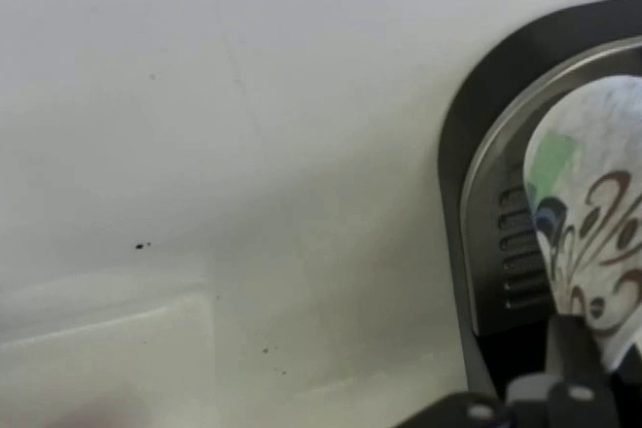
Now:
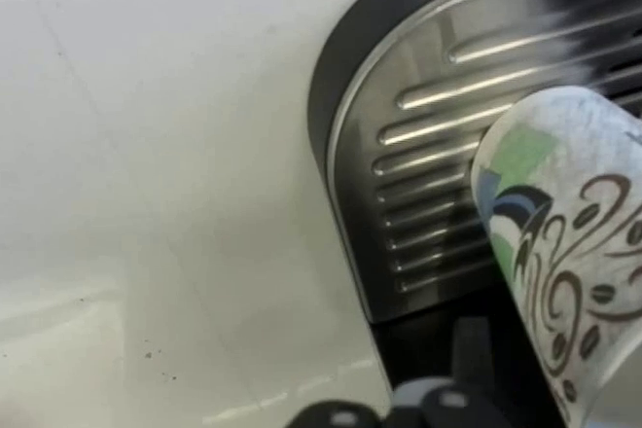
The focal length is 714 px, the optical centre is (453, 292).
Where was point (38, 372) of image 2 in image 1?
[168, 360]
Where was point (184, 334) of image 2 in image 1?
[298, 334]
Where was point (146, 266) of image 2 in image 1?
[276, 271]
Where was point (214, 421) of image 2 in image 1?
[311, 415]
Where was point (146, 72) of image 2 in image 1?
[305, 101]
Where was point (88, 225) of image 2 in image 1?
[233, 232]
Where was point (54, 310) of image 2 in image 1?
[192, 306]
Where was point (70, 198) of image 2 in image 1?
[222, 208]
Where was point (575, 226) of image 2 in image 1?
moved
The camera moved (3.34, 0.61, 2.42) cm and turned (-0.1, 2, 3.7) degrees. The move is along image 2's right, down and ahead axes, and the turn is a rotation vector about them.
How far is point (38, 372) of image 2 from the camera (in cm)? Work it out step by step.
Same point in image 1: (168, 360)
Lens distortion: small
Without the rotation = (168, 360) rotated by (0.1, -2, -3.7) degrees = (144, 379)
Disparity in x = 144 − 38 = 106 px
Pixels from centre = 144 − 453 = -309 px
Depth = (focal length × move right − pixels from centre × move ahead) ÷ disparity = (714 × 3.34 − (-309) × 2.42) ÷ 106 = (2384.76 − (-747.78)) ÷ 106 = 3132.54 ÷ 106 = 29.6 cm
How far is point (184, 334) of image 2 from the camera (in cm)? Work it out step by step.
Same point in image 1: (298, 334)
Lens distortion: small
Without the rotation = (298, 334) rotated by (0.1, -2, -3.7) degrees = (275, 344)
Disparity in x = 275 − 184 = 91 px
Pixels from centre = 275 − 453 = -178 px
Depth = (focal length × move right − pixels from centre × move ahead) ÷ disparity = (714 × 3.34 − (-178) × 2.42) ÷ 91 = (2384.76 − (-430.76)) ÷ 91 = 2815.52 ÷ 91 = 30.9 cm
